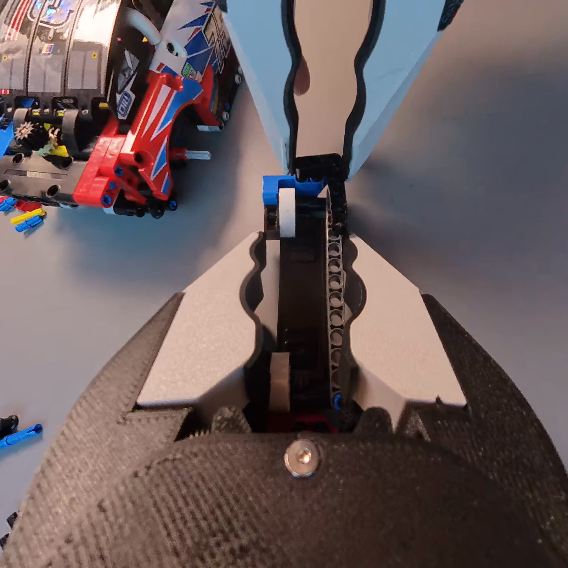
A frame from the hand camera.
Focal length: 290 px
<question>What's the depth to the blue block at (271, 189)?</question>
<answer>0.141 meters</answer>
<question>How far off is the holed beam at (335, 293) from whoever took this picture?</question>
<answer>0.130 meters</answer>
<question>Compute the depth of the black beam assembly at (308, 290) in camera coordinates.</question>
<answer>0.144 meters</answer>
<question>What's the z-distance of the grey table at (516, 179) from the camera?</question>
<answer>0.137 meters</answer>
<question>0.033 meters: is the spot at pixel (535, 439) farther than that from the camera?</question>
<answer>yes</answer>
